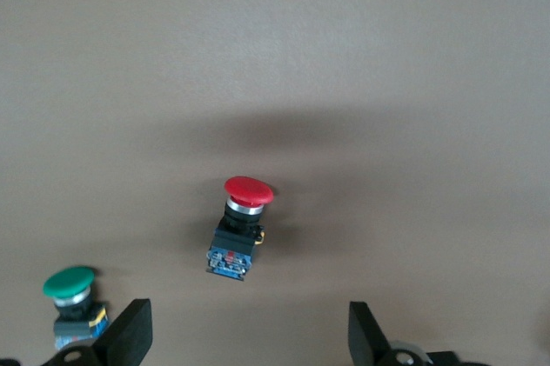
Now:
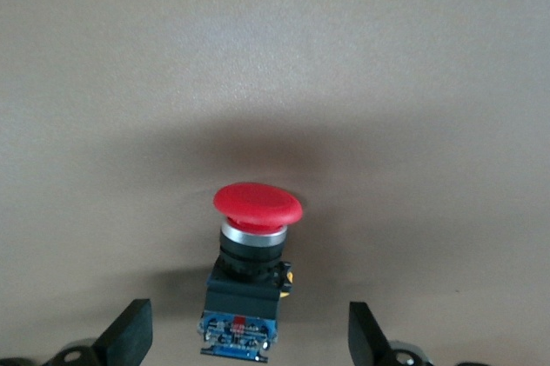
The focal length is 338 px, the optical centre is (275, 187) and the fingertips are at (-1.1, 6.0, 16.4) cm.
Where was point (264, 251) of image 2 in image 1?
[249, 217]
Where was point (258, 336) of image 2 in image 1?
[240, 264]
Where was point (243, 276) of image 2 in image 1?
[235, 230]
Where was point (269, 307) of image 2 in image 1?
[248, 248]
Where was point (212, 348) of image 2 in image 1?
[213, 268]
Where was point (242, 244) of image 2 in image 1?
[237, 211]
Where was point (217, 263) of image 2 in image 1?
[221, 221]
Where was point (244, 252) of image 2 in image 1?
[238, 216]
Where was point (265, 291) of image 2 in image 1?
[247, 240]
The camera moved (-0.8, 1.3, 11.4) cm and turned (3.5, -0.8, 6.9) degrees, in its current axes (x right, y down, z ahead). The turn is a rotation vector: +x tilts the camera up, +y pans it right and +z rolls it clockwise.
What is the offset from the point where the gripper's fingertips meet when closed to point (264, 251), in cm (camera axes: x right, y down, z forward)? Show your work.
Match in image 1: (249, 217)
Lens distortion: small, but the point shifts too little to triangulate reliably
Depth by eye ~ 14.8 cm
Right of the camera = (x - centre x) * depth / focal length = (264 - 275) * 14.8 / 338 = -0.5 cm
Down from the camera = (y - centre y) * depth / focal length = (251 - 187) * 14.8 / 338 = 2.8 cm
From the fingertips = (right, down, depth) - fingertips = (-0.5, 2.8, 14.8) - (-1.1, 6.0, 16.4) = (0.6, -3.2, -1.6) cm
Would closing now pinch that exact spot? no
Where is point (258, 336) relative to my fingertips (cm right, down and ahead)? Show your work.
Match in image 1: (240, 264)
Lens distortion: small
With the camera's turn undone = (240, 264) rotated by (-3.5, 0.8, -6.9) degrees = (255, 289)
Parallax in y = 289 - 336 = -47 px
Pixels from centre = 289 - 187 = 102 px
Depth = (focal length * move down - pixels from centre * move ahead) / parallax = (338 * 1.3 - 102 * 11.4) / (-47) = (439.4 - 1162.8) / (-47) = -723.4 / (-47) = 15.4 cm
Right of the camera = (x - centre x) * depth / focal length = (258 - 275) * 15.4 / 338 = -0.8 cm
Down from the camera = (y - centre y) * depth / focal length = (336 - 187) * 15.4 / 338 = 6.8 cm
From the fingertips = (right, down, depth) - fingertips = (-0.8, 6.8, 15.4) - (-1.1, 6.0, 16.4) = (0.3, 0.8, -1.0) cm
Would closing now pinch that exact spot? yes
